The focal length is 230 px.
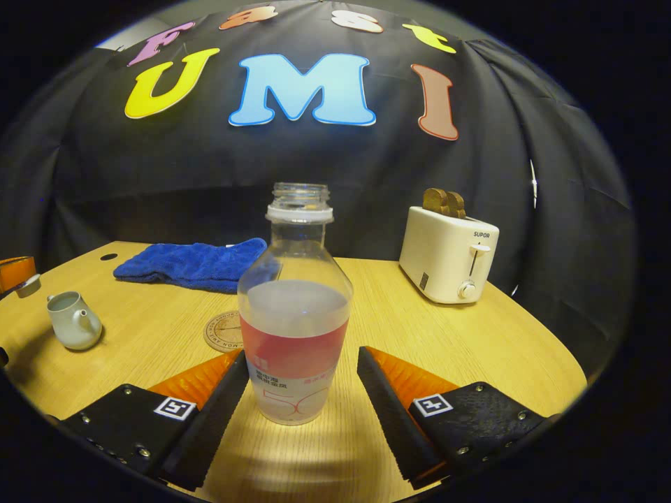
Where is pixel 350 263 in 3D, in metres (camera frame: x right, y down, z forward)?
(0.036, 0.032, 0.519)

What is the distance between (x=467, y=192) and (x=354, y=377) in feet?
1.801

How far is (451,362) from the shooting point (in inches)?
7.97

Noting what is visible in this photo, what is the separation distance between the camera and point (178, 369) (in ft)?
0.493

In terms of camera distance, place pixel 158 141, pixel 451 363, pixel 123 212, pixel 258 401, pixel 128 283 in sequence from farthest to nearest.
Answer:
pixel 123 212, pixel 158 141, pixel 128 283, pixel 451 363, pixel 258 401

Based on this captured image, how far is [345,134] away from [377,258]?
34.6 centimetres

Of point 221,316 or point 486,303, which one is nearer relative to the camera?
point 221,316

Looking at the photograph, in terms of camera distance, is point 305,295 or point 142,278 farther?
point 142,278

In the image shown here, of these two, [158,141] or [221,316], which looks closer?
[221,316]

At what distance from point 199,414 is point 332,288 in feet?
0.277

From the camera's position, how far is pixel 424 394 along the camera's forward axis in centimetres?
8.0

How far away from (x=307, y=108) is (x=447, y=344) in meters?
0.571

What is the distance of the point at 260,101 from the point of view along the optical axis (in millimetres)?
398

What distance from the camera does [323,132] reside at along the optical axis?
0.439 metres

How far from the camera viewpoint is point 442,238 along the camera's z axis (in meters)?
0.313

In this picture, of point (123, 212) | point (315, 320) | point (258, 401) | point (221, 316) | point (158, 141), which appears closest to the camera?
point (315, 320)

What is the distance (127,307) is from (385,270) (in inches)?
20.16

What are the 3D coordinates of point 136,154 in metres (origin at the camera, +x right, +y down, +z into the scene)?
(-0.544, -0.329, 0.382)

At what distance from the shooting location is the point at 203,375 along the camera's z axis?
0.278 ft

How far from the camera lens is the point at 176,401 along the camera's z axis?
53mm

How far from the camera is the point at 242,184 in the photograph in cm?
47.0

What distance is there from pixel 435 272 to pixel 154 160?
71.5cm

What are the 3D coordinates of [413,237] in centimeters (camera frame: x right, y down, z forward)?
(16.1, -3.2, 43.8)
